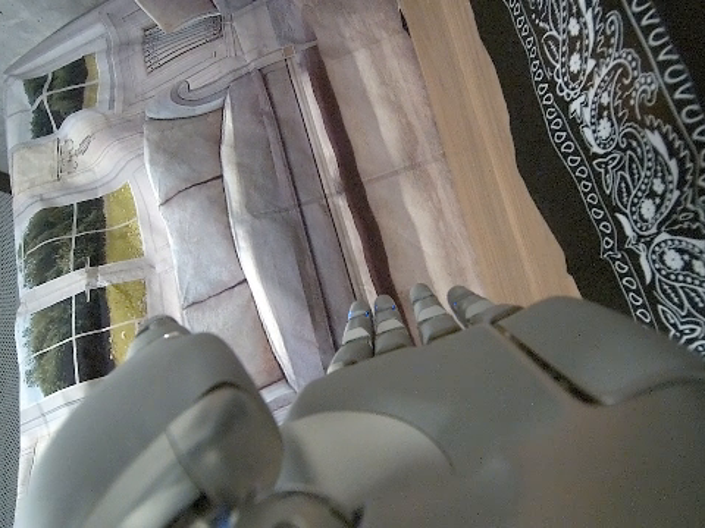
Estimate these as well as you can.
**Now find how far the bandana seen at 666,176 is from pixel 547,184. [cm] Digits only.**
10.0

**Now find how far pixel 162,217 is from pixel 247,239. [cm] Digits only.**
20.1

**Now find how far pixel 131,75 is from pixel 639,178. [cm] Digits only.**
89.8

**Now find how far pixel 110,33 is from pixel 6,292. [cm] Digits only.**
101.0

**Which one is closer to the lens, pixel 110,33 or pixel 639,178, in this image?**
pixel 639,178

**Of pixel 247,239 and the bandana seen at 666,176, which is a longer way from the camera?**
pixel 247,239

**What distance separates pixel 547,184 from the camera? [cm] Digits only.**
27.0

